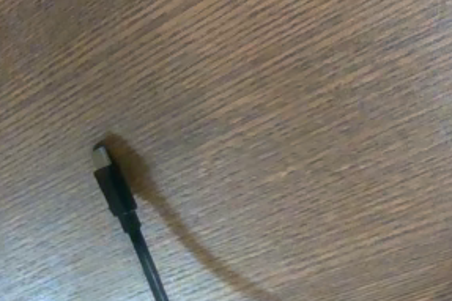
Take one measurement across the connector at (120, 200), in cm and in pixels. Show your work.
Physical size ≈ 3.2 cm
Endpoints: (94, 147), (135, 229)
Size in the image = √((135 - 94)² + (229 - 147)²) = 92 px
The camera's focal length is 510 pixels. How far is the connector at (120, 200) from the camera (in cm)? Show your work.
Distance from the camera = focal length · physical size / size in the image = 510 · 3.2 / 92 = 17.7 cm
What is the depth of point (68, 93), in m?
0.177
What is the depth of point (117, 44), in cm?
16.7
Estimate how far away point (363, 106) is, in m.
0.163
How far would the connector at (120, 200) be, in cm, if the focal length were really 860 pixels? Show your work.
Distance from the camera = focal length · physical size / size in the image = 860 · 3.2 / 92 = 29.9 cm
